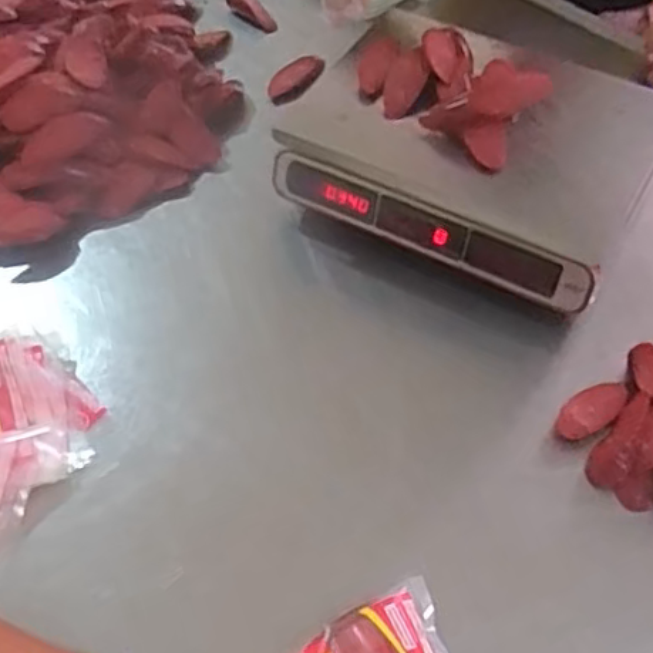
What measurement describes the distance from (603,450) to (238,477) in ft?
1.037

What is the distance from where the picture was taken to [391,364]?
77.1cm

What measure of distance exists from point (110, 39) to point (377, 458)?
570 mm

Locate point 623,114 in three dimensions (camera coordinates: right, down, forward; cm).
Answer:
(29.9, -21.3, 80.7)

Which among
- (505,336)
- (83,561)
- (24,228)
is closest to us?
(83,561)

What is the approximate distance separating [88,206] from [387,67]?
0.348 metres

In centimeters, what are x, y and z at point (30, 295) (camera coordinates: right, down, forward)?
(-29.7, -3.1, 81.7)

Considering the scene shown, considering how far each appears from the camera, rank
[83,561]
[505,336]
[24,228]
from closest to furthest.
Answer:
[83,561]
[505,336]
[24,228]

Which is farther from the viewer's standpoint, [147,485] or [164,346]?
[164,346]

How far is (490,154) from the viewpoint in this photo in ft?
2.487

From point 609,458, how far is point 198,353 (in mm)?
386

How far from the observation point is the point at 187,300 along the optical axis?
0.820 metres

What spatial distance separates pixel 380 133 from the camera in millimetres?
812

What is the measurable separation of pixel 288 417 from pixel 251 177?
32.3 cm

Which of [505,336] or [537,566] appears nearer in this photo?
[537,566]

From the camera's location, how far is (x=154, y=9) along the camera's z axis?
40.03 inches

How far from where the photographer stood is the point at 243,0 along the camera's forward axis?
1112mm

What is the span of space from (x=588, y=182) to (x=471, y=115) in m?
0.128

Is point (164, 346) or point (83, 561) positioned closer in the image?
point (83, 561)

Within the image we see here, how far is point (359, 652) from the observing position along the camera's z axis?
1.811 ft

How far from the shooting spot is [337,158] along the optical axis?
803 mm

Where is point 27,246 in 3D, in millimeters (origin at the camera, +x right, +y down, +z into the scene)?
(-308, -82, 840)

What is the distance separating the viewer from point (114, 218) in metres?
0.872
